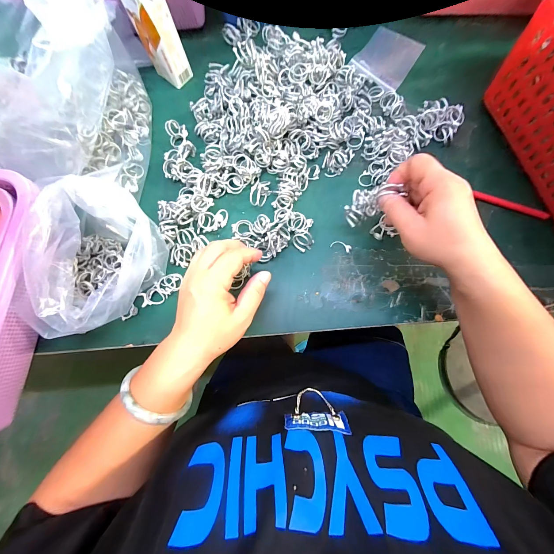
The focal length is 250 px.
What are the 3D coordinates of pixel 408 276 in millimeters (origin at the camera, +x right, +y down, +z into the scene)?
(167, -1, 321)

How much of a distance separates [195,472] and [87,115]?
16.77 inches

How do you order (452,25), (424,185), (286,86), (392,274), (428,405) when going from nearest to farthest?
1. (424,185)
2. (392,274)
3. (286,86)
4. (452,25)
5. (428,405)

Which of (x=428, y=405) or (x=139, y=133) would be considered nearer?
(x=139, y=133)

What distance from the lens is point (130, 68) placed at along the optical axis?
36.5cm

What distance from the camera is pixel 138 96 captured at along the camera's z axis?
1.230ft

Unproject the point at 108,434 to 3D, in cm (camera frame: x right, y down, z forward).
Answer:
(-14.9, 14.1, 22.8)

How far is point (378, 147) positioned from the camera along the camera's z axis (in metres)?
0.344

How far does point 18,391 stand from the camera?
290 millimetres

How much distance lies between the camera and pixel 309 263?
13.00 inches

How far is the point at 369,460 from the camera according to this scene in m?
0.181

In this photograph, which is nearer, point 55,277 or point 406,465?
point 406,465

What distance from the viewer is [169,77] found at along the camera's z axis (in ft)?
1.264

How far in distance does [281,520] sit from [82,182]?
33.9 centimetres

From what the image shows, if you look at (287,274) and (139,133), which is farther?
(139,133)

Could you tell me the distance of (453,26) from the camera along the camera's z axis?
411 mm

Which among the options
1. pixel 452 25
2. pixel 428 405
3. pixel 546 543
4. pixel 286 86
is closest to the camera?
pixel 546 543

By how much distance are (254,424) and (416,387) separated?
36.66 inches

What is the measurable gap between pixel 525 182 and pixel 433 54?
244 millimetres

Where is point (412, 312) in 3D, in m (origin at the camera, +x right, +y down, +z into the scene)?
(0.167, 0.044, 0.313)

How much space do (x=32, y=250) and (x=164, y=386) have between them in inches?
7.41

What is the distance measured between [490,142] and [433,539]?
0.452 metres

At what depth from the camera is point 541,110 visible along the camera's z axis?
0.960 feet
